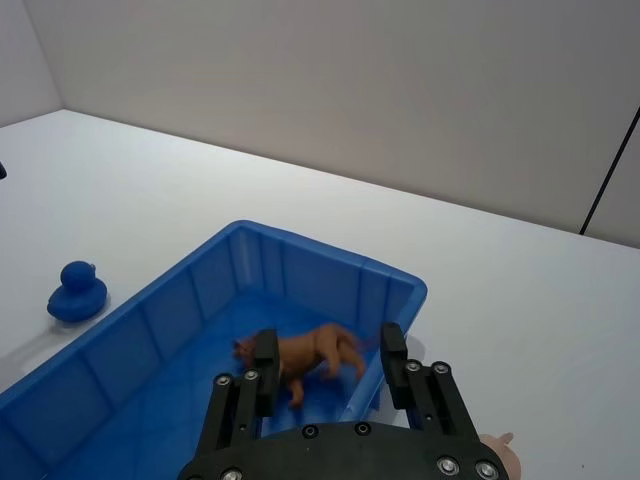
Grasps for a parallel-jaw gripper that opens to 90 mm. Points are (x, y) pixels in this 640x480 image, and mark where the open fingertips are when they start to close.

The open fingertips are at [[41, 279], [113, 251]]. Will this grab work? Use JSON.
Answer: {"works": false, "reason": "misses"}

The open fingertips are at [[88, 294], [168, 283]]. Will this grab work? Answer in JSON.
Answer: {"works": false, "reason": "finger_hits_object"}

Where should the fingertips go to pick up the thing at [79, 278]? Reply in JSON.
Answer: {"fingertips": [[35, 304], [120, 290]]}

